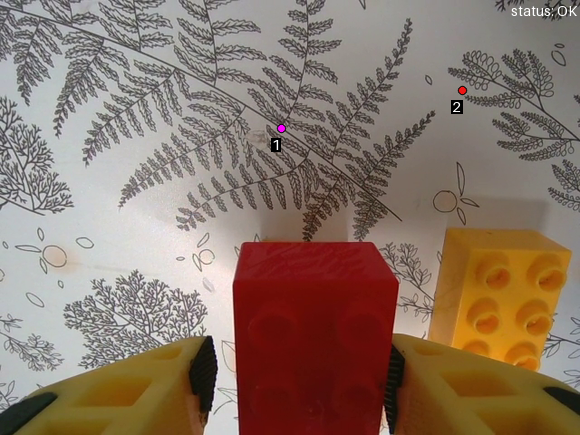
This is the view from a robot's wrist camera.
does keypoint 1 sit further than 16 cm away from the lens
no
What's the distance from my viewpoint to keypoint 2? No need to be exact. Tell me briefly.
The picture puts keypoint 2 at a depth of 11 cm.
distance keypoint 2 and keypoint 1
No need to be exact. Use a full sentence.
The segment joining keypoint 2 and keypoint 1 has a length of 6 cm.
